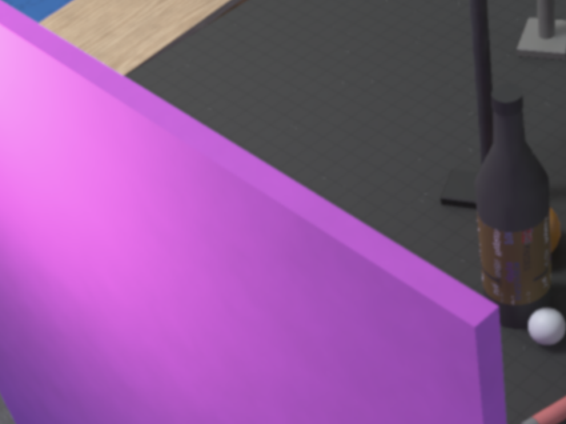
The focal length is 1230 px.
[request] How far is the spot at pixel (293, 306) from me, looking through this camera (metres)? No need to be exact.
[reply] Close to 0.9 m.
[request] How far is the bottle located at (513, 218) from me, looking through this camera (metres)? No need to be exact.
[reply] Close to 1.2 m.
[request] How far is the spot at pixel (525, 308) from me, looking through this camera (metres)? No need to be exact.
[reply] Close to 1.3 m.
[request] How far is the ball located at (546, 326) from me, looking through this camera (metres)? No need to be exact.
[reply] Close to 1.3 m.
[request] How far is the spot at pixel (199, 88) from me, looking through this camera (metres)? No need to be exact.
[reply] Close to 1.8 m.
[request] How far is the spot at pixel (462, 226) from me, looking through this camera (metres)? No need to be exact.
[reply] Close to 1.5 m.
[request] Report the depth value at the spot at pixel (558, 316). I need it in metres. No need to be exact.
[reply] I'd say 1.3 m.
